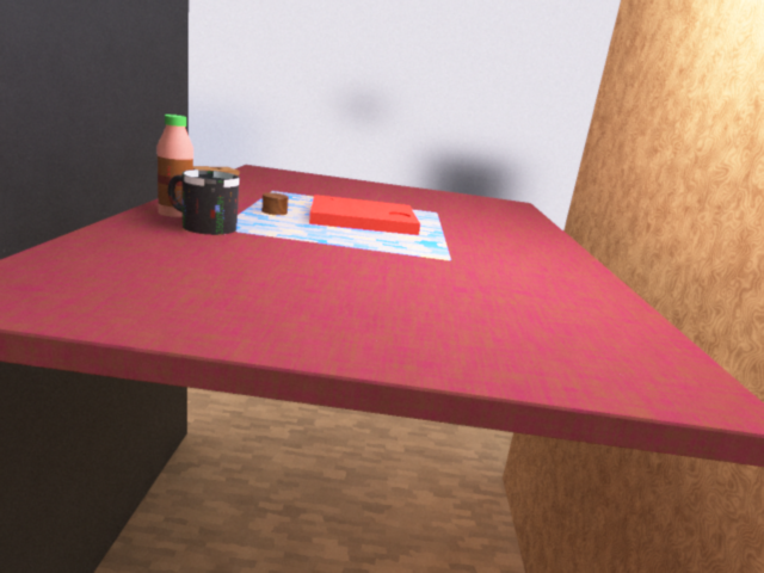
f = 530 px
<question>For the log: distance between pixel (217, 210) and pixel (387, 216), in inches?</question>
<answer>11.5 inches.</answer>
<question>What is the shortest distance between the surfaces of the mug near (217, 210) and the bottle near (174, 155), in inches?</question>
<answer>0.4 inches.</answer>
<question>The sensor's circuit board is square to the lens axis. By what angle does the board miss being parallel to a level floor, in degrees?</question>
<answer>70 degrees.</answer>
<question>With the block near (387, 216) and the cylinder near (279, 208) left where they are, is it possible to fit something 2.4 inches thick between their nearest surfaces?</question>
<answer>Nope.</answer>
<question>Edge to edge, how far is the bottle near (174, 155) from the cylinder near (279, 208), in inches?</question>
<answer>4.6 inches.</answer>
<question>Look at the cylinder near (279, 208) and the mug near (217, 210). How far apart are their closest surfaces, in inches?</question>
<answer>4.0 inches.</answer>
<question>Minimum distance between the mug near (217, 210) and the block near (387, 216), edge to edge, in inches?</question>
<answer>4.9 inches.</answer>
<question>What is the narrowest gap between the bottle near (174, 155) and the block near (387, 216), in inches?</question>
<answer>7.2 inches.</answer>
